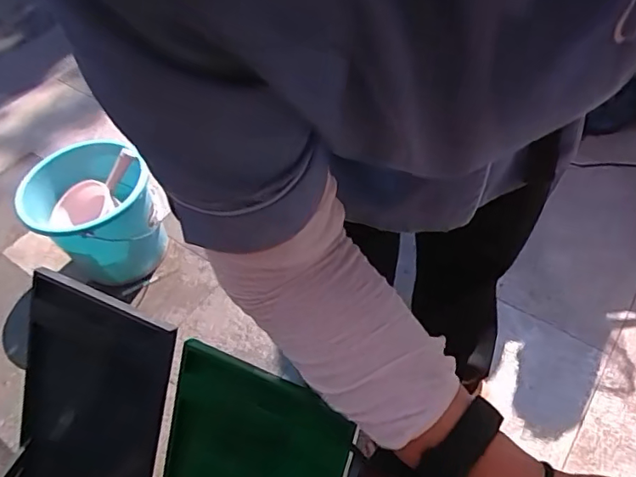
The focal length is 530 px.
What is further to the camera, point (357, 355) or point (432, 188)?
point (432, 188)

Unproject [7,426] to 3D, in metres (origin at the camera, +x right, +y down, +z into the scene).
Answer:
(-0.694, 0.422, 1.244)

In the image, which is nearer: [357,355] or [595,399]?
[357,355]

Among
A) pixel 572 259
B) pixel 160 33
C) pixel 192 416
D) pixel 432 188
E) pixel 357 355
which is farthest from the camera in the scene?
pixel 572 259

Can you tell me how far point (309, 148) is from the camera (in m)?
0.280

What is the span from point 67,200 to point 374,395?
1.229 metres

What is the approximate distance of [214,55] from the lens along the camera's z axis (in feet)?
0.646

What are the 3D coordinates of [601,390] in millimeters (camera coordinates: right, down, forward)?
(609, 327, 1096)

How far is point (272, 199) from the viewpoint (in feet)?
0.909

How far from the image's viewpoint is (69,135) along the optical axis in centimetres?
180.9

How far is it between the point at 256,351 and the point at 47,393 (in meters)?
0.437

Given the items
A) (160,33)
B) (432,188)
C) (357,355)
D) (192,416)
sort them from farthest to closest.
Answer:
(192,416) → (432,188) → (357,355) → (160,33)

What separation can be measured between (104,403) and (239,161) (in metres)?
0.978

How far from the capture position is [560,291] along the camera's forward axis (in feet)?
3.877

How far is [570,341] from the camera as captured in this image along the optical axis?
115.6 centimetres

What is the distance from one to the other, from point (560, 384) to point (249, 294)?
3.324ft

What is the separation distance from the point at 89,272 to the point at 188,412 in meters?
0.756

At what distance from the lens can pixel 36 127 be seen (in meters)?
1.837

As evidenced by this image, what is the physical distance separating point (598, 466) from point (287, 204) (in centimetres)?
103.8

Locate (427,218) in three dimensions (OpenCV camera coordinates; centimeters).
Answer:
(11.4, -2.1, 54.0)

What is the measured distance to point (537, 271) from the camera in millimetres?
1194

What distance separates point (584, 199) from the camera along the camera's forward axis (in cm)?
132.5

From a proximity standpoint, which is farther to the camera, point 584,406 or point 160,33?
point 584,406
